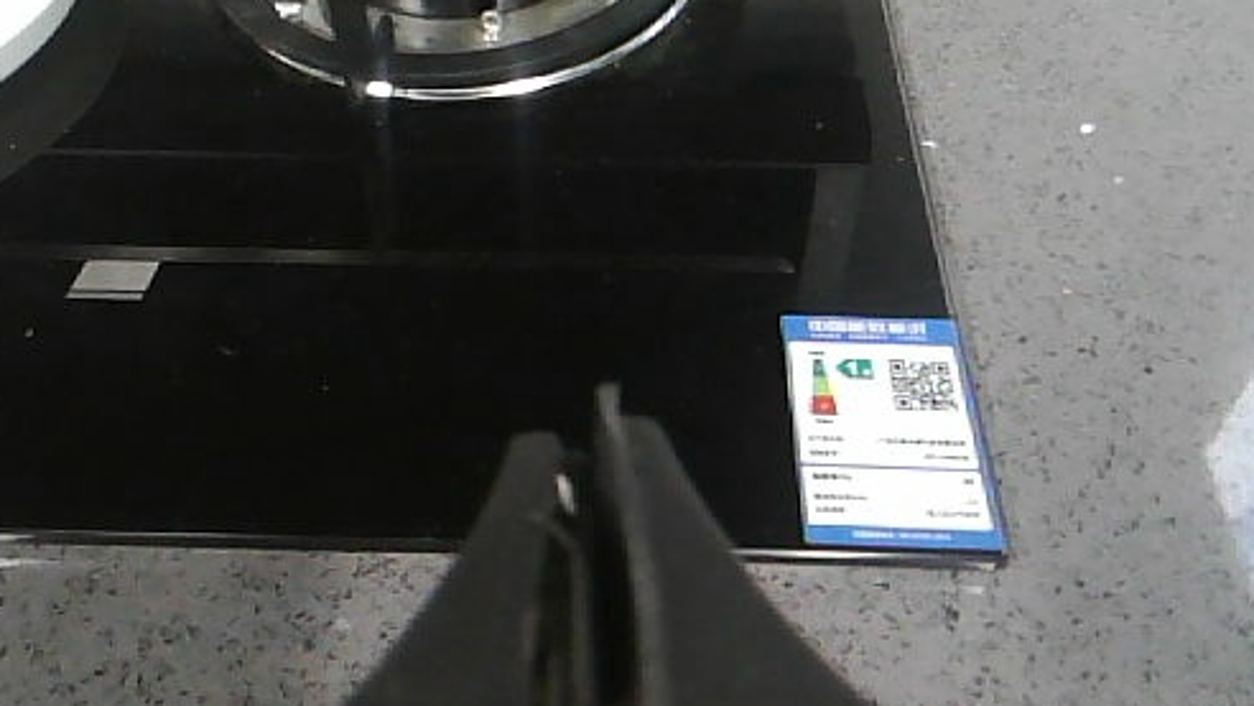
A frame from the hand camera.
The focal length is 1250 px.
Tell me the distance from the camera to the label sticker at x=893, y=465. In cm, please. Roughly is fine. Don't use digits.
thirty-one centimetres
Estimate the label sticker at x=893, y=465's real width, not how big it looks in the image. In cm, please. Roughly is fine. Don't use digits.
five centimetres
